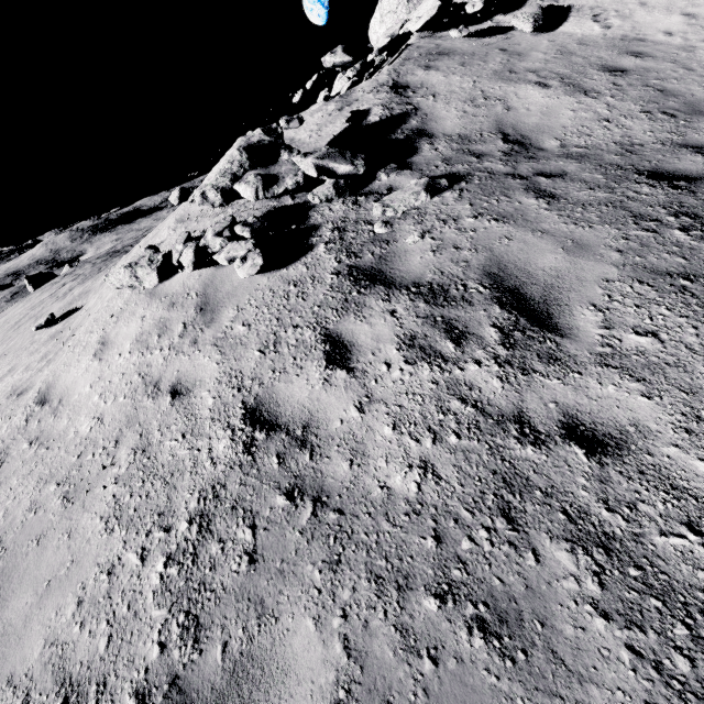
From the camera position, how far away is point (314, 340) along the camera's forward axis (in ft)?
13.2

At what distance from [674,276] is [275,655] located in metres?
4.45

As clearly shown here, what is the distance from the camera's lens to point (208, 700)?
2.09 meters

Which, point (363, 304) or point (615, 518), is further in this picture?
point (363, 304)

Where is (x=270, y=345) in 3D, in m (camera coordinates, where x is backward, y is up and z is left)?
(-4.18, 0.07, 0.97)

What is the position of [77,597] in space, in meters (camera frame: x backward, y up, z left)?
(-2.81, -1.96, 2.19)

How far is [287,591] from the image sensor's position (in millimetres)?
2383

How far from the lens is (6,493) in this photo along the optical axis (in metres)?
4.07

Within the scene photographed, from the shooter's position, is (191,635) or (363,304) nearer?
(191,635)

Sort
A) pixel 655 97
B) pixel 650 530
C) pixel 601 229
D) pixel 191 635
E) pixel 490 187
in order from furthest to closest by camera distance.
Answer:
pixel 655 97
pixel 490 187
pixel 601 229
pixel 191 635
pixel 650 530

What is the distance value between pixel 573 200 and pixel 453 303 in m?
2.34

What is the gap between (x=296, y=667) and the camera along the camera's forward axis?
2076mm

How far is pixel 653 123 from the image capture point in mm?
5500

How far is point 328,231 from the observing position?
5449mm

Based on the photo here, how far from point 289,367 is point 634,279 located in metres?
3.50

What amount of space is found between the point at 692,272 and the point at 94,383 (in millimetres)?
7144

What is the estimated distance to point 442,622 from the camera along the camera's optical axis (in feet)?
6.79

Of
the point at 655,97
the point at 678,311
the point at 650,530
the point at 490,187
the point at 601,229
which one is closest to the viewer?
the point at 650,530

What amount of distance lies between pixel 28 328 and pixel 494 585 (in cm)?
1429

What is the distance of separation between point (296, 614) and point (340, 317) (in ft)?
9.25

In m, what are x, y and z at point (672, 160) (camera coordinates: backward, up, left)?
(-4.80, 2.62, -4.37)

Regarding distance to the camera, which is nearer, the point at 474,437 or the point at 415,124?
the point at 474,437

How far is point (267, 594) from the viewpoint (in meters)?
2.40
